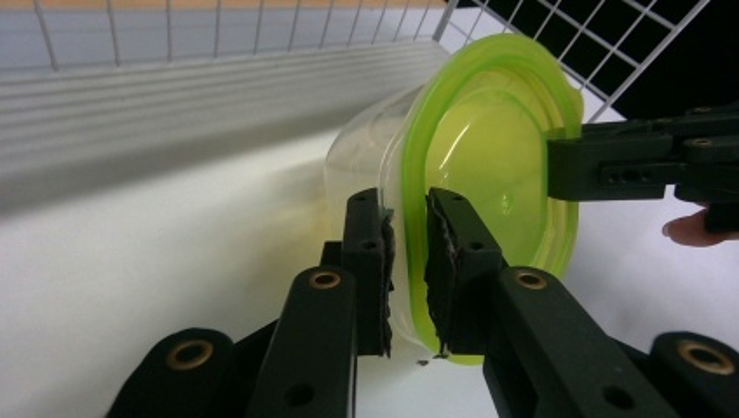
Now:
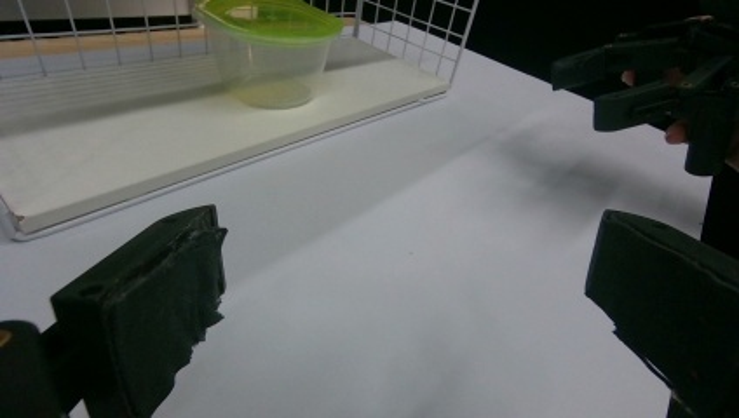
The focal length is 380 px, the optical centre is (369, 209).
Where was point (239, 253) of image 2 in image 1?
out of view
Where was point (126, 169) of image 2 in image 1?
out of view
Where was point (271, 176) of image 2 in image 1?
hidden
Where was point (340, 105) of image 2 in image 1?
hidden
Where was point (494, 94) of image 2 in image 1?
hidden
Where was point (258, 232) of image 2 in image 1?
out of view
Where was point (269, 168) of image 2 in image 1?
hidden
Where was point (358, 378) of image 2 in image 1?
out of view
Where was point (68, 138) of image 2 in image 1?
out of view
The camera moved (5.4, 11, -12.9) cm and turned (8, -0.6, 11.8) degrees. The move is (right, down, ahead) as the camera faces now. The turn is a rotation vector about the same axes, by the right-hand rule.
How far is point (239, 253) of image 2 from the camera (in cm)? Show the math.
Match in image 1: out of view, so can't triangulate
Depth ~ 20.4 cm
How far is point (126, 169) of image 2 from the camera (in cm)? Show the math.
Match in image 1: out of view, so can't triangulate
Depth ~ 21.8 cm
